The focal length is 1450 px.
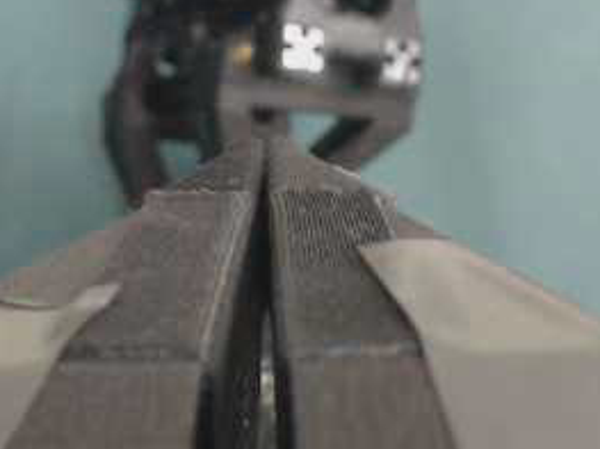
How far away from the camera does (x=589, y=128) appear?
1.773ft

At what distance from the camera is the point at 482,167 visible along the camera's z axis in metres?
0.525

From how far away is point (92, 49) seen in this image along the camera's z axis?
0.572 meters

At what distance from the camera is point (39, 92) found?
1.816 feet

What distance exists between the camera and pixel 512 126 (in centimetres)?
54.0

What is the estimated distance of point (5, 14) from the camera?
585 mm
